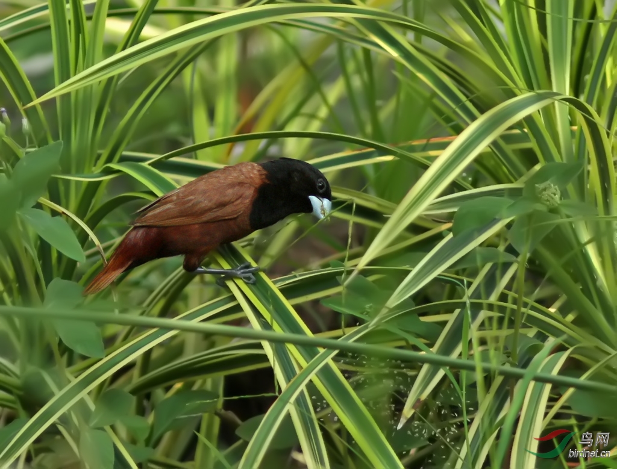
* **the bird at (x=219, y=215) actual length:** 108mm
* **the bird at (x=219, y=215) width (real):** 46mm
